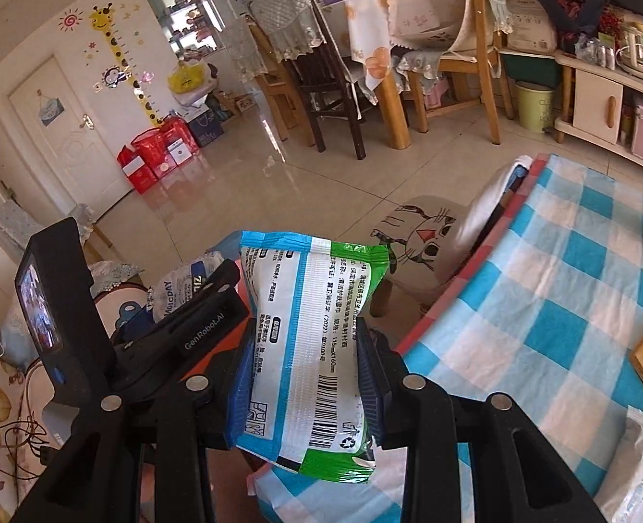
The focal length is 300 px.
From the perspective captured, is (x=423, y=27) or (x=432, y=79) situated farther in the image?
(x=432, y=79)

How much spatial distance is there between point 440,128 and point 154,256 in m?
1.77

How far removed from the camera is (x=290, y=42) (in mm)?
1004

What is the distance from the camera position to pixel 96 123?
2110mm

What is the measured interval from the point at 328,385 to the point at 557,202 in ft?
1.27

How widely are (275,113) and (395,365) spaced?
212.6cm

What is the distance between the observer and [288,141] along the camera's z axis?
6.308 feet

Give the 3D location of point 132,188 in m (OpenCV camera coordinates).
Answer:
(-2.046, -0.786, 2.671)

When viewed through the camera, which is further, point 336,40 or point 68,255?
point 336,40

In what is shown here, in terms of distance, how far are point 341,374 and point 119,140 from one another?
330.6cm

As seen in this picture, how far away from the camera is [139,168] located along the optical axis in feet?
7.65

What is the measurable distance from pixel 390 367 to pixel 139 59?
11.284 feet

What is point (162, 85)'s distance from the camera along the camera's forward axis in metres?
2.36

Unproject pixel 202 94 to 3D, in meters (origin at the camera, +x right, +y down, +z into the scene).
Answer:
(-1.221, -1.731, 2.540)

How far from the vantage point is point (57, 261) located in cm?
9.8

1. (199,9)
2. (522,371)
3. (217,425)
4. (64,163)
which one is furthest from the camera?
(199,9)

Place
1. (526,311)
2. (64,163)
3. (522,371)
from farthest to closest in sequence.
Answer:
(64,163) → (526,311) → (522,371)

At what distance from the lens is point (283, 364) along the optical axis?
0.345ft

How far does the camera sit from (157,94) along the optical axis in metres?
2.37

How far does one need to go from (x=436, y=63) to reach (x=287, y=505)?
1.49 m

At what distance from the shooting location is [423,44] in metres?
1.06

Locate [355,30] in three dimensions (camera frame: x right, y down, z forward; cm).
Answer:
(14.7, -91.9, 91.4)

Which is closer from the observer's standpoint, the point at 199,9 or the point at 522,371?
the point at 522,371
